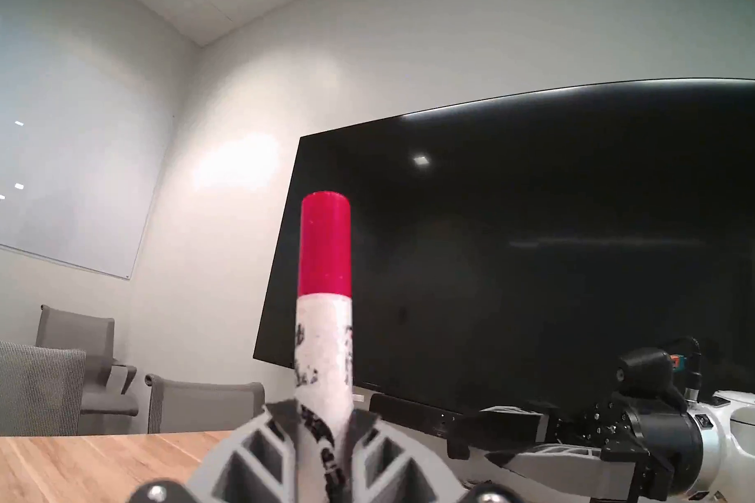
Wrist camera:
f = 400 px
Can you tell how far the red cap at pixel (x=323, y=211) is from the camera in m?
0.123 m
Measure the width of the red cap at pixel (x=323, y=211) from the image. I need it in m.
0.015 m
